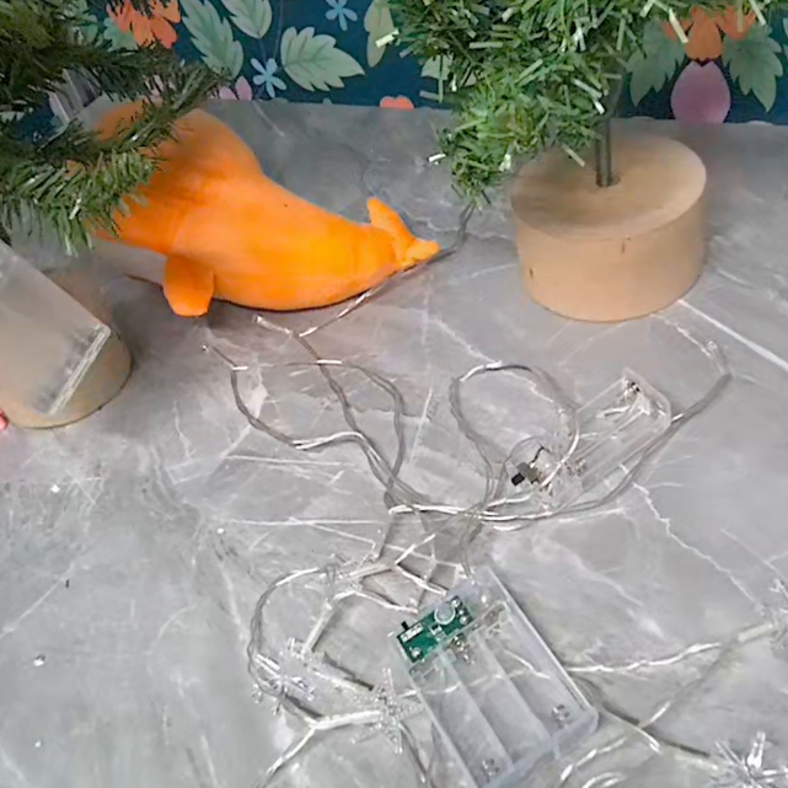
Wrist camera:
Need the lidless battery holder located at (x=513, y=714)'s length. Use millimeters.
80
